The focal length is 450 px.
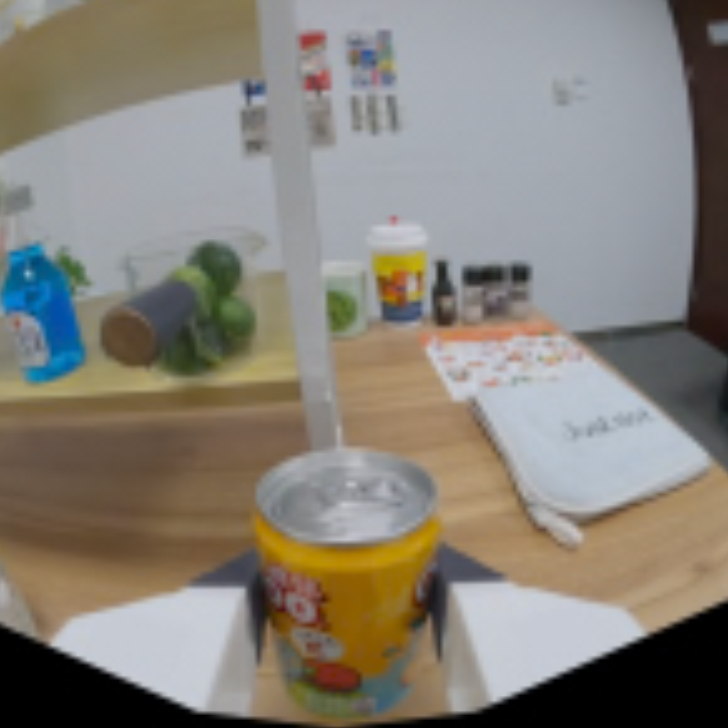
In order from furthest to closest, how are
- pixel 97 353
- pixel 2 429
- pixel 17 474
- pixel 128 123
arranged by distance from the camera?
pixel 128 123 → pixel 2 429 → pixel 17 474 → pixel 97 353

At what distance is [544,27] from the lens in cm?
154.3

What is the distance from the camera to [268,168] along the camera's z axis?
1.749 meters

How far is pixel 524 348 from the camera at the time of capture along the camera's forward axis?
1.810ft

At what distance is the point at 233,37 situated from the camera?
174 millimetres

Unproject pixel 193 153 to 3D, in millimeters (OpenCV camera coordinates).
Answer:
(-750, -930, 1678)

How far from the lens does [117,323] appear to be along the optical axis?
111mm

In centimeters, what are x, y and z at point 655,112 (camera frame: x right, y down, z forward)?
(169.5, -137.2, 174.5)

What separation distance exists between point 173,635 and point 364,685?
63 millimetres

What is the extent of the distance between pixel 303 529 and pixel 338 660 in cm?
4.3

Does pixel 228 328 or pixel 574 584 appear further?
pixel 574 584

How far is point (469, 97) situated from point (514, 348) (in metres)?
1.670

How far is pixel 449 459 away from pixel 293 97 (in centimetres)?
31.1

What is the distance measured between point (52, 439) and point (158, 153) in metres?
1.715

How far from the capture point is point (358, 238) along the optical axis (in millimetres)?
1923

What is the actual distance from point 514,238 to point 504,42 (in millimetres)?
990

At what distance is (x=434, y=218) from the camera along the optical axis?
6.291ft

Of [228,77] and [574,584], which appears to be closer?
[574,584]

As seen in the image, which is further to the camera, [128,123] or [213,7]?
[128,123]

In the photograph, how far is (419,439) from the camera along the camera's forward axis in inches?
15.58

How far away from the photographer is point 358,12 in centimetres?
148.2

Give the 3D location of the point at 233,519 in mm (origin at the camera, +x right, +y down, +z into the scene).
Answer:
(-98, 121, 312)

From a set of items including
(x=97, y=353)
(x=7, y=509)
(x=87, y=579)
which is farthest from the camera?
(x=7, y=509)
